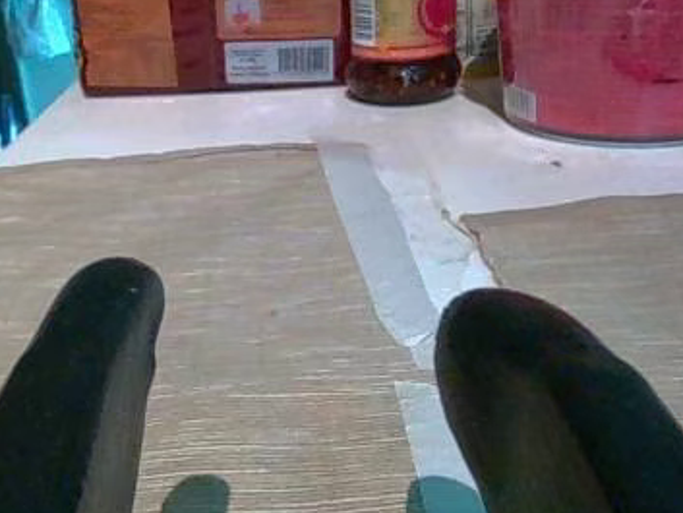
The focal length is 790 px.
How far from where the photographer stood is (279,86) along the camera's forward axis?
467 millimetres

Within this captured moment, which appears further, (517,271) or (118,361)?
(517,271)

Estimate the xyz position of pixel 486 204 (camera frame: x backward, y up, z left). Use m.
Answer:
(-0.294, 0.019, -0.052)

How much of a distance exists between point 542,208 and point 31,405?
0.787 feet

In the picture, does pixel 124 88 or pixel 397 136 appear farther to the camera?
pixel 124 88

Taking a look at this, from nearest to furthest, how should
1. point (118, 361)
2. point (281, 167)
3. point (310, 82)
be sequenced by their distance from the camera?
point (118, 361)
point (281, 167)
point (310, 82)

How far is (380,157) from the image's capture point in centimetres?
34.8

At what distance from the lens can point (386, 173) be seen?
0.329m

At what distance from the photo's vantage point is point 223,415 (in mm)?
179

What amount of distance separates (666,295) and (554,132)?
148 mm

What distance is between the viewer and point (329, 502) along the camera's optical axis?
15.4cm

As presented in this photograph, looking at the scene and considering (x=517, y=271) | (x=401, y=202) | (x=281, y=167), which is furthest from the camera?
(x=281, y=167)

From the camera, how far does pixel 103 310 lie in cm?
8.9

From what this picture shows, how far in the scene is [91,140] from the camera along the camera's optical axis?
0.397 m

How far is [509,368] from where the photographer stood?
8.9 cm

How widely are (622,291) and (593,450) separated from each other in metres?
0.166

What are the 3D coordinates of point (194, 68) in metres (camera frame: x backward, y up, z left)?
(-0.462, 0.111, 0.088)

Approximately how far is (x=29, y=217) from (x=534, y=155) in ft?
0.684

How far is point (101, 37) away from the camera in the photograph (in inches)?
18.01

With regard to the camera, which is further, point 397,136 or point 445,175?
point 397,136

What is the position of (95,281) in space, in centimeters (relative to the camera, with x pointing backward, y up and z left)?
(-9.8, -0.3, 3.1)

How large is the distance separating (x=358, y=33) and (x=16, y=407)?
375mm

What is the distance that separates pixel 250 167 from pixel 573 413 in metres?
0.278
